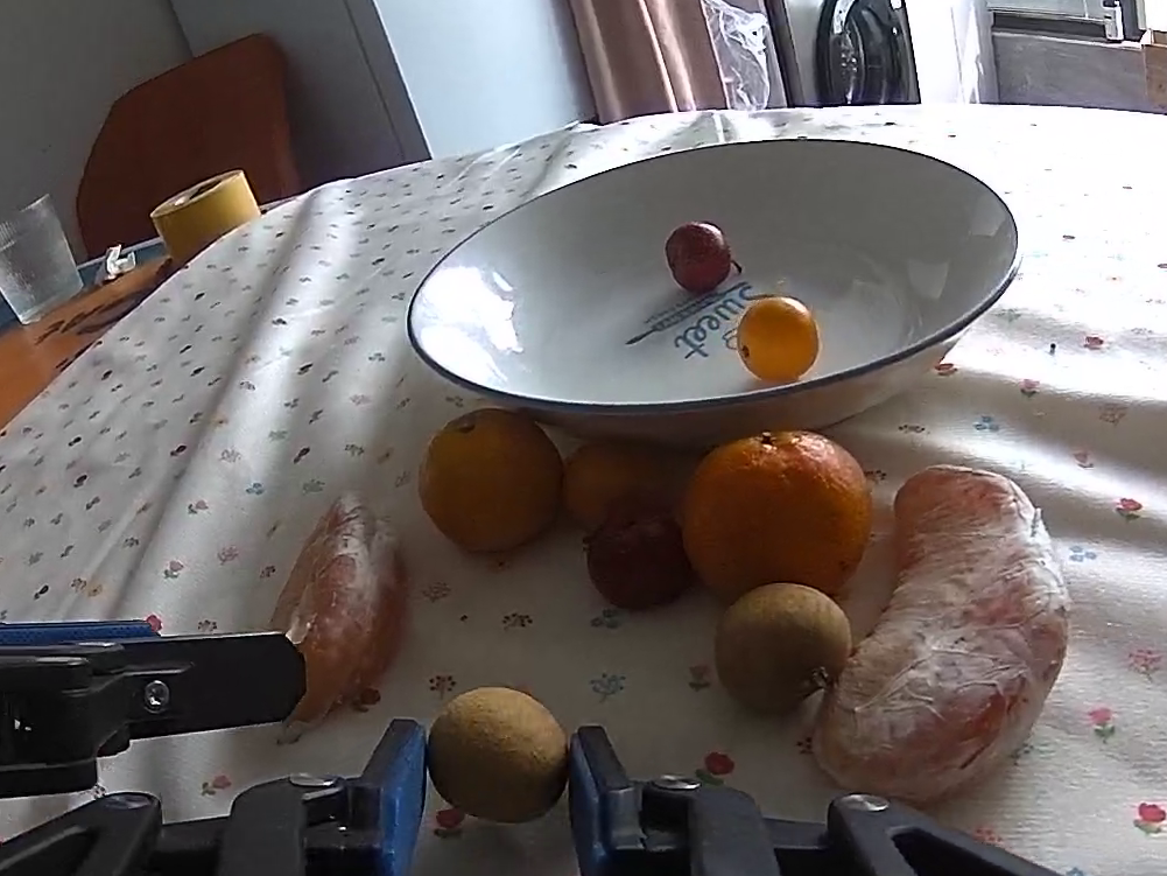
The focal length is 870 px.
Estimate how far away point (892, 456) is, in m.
0.217
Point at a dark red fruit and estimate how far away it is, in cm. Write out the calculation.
Location: (637, 561)
Opposite edges: (624, 522), (652, 609)
Size in pixels = √((652 - 624)² + (609 - 522)²) = 91 px
True size ≈ 2.1 cm
Distance = focal length · true size / size in pixels = 870 · 2.1 / 91 = 20.1 cm
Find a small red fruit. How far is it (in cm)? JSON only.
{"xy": [697, 256], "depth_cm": 29.5}
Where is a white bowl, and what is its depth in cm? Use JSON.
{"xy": [887, 174], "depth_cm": 28.6}
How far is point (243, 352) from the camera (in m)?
0.377
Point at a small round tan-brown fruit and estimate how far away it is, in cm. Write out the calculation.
Location: (499, 754)
Opposite edges: (498, 686), (498, 822)
Size in pixels = 822 - 686 = 136 px
True size ≈ 2.2 cm
Distance = focal length · true size / size in pixels = 870 · 2.2 / 136 = 14.1 cm
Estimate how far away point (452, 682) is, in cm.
20.5
